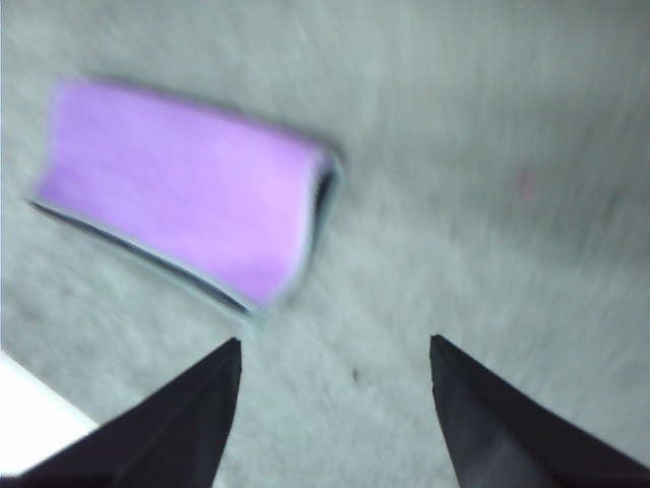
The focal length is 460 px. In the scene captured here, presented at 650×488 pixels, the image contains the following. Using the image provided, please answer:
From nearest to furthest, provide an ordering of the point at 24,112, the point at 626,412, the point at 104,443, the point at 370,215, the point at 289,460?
the point at 104,443 → the point at 626,412 → the point at 370,215 → the point at 289,460 → the point at 24,112

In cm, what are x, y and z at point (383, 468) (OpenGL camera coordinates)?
(2.6, -11.7, -24.0)

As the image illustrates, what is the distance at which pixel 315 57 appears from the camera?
10.25 inches

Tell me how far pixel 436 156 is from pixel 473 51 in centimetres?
5.1

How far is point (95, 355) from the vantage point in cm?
35.1

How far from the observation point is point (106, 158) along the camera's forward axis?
0.323 metres

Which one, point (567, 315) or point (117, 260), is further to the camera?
point (117, 260)

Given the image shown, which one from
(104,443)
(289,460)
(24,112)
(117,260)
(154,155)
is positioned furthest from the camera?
(24,112)

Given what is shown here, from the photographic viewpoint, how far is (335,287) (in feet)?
0.833

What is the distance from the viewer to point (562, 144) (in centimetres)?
20.2

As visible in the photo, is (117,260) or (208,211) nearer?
(208,211)

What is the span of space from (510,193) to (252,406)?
0.629ft

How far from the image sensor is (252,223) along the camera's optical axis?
0.272 meters

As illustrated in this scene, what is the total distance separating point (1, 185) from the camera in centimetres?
41.2

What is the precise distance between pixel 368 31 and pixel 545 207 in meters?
0.130

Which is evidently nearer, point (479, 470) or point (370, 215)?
point (479, 470)

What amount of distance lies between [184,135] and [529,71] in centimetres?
20.1

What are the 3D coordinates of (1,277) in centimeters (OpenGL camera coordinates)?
(-29.7, -3.1, -41.2)

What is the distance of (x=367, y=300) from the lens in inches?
9.63

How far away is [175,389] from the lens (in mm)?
93

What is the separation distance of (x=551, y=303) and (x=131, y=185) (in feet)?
0.877

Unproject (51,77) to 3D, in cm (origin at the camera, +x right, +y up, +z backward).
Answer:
(-23.0, 13.4, -37.6)

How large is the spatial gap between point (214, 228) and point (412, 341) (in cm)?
13.9
